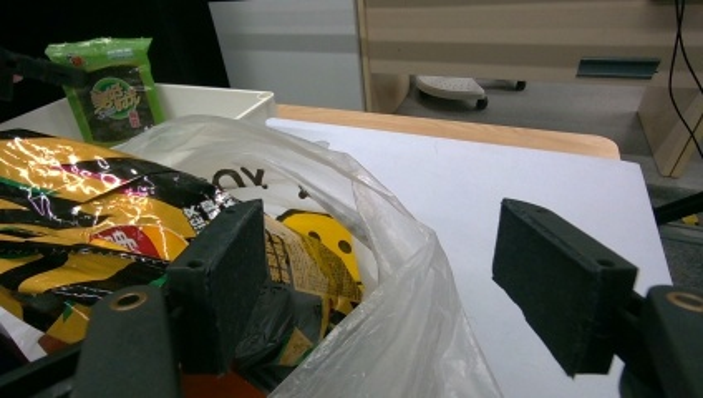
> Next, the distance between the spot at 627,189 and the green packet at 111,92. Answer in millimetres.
575 millimetres
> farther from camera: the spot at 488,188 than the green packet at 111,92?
nope
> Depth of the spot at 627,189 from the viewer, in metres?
0.334 metres
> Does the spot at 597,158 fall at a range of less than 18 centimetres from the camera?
nope
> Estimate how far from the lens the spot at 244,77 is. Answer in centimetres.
179.9 centimetres
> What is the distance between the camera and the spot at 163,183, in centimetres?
15.4 centimetres
